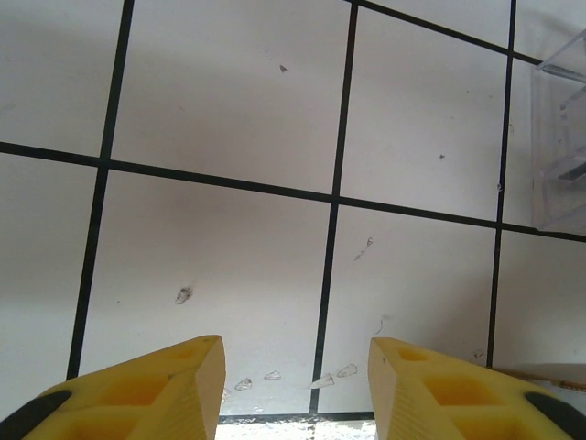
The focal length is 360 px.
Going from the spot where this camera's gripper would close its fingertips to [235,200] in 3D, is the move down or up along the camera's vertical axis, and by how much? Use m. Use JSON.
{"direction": "up", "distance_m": 0.044}

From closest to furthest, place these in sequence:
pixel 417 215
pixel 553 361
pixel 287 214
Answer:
1. pixel 287 214
2. pixel 417 215
3. pixel 553 361

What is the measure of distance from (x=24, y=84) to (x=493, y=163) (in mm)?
224

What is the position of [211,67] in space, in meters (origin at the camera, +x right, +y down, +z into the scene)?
(-0.035, -0.067, 0.156)

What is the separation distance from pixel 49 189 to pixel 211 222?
0.203 ft

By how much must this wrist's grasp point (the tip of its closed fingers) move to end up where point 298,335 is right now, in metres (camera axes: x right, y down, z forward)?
(0.002, 0.017, 0.069)

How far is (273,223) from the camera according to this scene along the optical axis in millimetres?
162

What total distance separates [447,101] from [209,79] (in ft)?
0.408

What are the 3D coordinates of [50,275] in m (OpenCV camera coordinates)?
(-0.091, 0.020, 0.135)

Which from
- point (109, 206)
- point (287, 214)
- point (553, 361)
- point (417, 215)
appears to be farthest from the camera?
point (553, 361)

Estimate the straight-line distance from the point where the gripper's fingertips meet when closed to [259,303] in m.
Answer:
0.067

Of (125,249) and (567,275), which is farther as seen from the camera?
(567,275)

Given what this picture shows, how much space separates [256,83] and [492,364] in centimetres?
18.9

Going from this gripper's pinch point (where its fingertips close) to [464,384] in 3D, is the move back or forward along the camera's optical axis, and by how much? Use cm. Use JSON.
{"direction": "back", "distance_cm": 2.4}

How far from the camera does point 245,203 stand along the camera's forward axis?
0.158 m

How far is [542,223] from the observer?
0.207m

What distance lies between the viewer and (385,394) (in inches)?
3.07

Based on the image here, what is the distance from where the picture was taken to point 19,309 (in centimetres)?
13.2

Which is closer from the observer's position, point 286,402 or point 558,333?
point 286,402

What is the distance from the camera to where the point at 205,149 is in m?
0.154

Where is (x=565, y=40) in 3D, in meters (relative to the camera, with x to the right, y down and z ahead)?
(0.169, -0.112, 0.221)

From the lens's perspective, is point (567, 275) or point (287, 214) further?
point (567, 275)

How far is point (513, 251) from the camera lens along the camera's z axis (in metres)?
0.202

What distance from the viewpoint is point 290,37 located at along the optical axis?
6.60 inches

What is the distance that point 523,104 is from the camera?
208 mm

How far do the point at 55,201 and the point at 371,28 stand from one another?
16.3 centimetres
